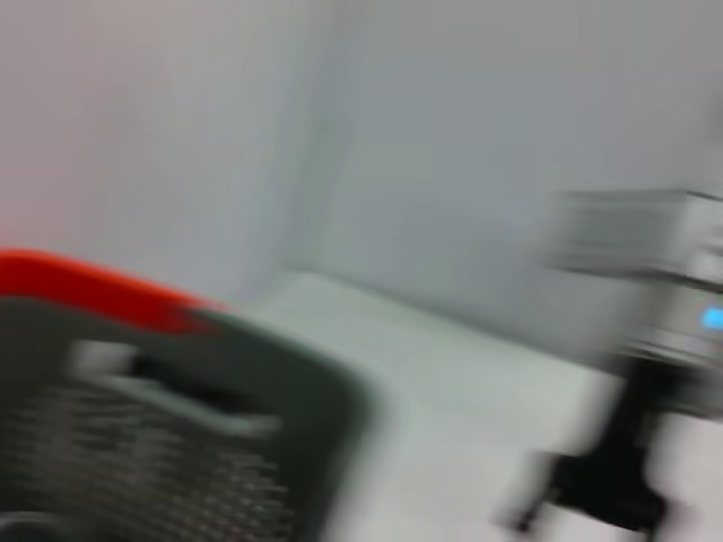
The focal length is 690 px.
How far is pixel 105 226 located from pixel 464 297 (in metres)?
0.457

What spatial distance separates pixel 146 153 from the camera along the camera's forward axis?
1.886ft

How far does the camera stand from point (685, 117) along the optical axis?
72.3cm

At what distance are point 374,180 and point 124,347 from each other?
49.5 cm

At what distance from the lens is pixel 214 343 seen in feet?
1.173

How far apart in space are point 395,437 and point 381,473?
53 millimetres

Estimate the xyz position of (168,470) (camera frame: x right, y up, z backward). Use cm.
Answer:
(-10.4, -11.0, -39.1)

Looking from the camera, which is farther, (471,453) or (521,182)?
(521,182)

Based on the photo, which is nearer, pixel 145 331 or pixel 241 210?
pixel 145 331

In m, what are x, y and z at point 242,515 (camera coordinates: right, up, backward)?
(-0.061, -0.133, -0.382)

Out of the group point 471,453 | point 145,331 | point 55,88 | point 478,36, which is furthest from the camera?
point 478,36

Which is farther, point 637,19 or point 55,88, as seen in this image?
point 637,19

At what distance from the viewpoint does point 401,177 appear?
0.812 meters

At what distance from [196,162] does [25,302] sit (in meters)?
0.301

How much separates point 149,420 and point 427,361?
41.5 centimetres

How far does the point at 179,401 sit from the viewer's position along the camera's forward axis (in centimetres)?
38.9

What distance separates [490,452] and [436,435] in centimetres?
5.1

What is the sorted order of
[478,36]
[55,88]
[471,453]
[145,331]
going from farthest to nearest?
[478,36], [471,453], [55,88], [145,331]

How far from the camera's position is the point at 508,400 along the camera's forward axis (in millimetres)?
719

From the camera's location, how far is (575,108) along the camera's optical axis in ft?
2.433

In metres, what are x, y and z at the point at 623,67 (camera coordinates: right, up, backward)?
(0.277, 0.215, -0.716)

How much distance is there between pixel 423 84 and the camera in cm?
76.5

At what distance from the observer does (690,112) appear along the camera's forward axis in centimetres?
72.0
